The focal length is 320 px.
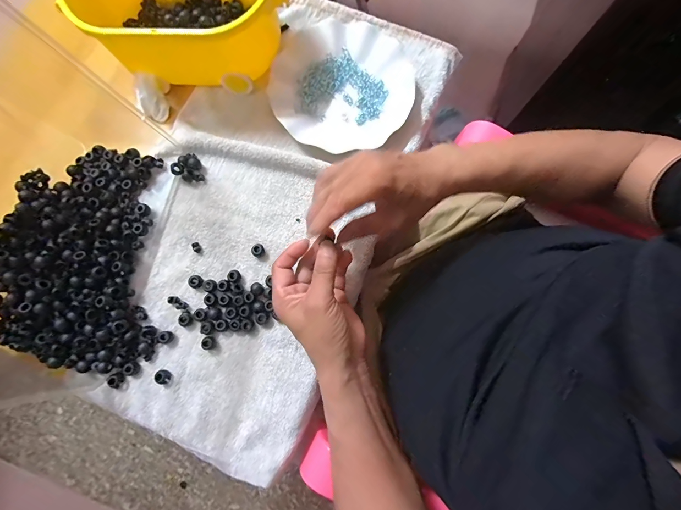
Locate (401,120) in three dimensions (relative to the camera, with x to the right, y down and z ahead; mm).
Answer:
(77, -170, 406)

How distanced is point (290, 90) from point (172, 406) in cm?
40.8

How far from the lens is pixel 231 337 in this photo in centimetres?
37.7

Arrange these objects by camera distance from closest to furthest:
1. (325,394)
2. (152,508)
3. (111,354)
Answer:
(325,394)
(111,354)
(152,508)

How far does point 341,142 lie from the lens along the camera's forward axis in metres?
0.409

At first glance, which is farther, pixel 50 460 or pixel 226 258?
pixel 50 460

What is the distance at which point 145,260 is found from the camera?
1.294ft

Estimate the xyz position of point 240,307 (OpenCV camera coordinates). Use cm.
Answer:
(-11.7, 6.1, 37.5)

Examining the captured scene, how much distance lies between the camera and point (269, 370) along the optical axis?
0.372 metres

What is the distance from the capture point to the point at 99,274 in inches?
14.34

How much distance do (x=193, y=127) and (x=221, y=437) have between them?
1.255 feet

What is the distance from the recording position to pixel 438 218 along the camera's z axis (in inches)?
17.43

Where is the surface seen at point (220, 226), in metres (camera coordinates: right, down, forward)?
(-0.150, -0.036, 0.401)

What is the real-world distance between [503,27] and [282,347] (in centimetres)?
157.9

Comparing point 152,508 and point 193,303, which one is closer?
point 193,303

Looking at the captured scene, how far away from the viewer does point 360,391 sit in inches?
12.23

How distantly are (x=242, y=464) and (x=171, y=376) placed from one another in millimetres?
127

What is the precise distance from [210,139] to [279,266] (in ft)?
0.669

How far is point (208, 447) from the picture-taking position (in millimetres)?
358

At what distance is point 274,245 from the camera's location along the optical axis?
1.303ft

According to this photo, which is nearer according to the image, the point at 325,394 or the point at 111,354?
the point at 325,394

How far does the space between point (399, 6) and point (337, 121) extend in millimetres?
1244

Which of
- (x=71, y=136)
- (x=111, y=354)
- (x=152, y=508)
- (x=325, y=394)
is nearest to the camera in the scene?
(x=325, y=394)
